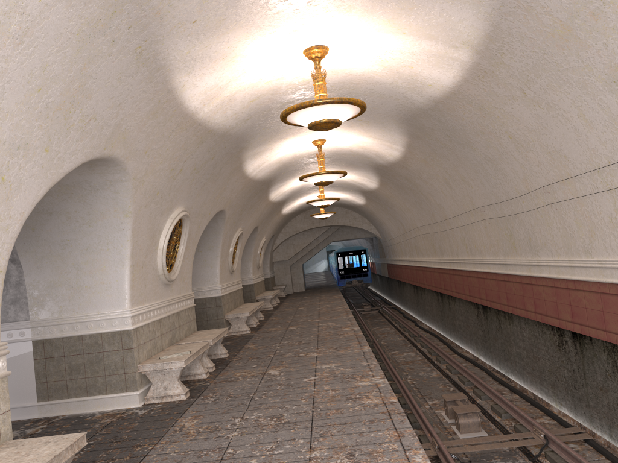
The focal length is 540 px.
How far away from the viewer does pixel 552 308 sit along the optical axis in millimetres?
7396

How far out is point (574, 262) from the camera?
6.53 meters

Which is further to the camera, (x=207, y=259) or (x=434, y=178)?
(x=207, y=259)

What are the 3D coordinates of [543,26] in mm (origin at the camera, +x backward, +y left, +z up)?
(-4543, -1990, 1744)

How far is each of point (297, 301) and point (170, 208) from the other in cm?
1354

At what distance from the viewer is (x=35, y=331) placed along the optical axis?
22.4ft

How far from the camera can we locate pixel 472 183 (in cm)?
922

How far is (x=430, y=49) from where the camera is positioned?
5.93m

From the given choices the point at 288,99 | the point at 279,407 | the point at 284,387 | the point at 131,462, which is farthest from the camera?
the point at 288,99

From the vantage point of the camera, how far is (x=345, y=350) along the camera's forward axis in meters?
9.02

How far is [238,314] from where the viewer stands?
42.1 ft

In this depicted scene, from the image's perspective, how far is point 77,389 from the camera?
6.77 meters

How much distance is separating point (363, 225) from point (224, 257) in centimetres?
1293

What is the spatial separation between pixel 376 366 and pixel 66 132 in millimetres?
5038

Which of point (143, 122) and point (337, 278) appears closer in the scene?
point (143, 122)

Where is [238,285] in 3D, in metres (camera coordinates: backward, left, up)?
(-15.39, 2.04, -1.55)

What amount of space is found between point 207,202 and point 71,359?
393 centimetres

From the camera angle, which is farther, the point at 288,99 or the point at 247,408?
the point at 288,99

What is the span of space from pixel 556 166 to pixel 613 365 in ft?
7.79

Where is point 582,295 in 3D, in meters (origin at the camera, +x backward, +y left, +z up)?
(-6.48, -3.31, -0.77)

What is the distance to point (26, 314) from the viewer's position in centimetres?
684

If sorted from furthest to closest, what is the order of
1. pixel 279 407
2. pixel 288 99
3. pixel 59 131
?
pixel 288 99 > pixel 279 407 > pixel 59 131

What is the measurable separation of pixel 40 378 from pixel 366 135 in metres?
6.93
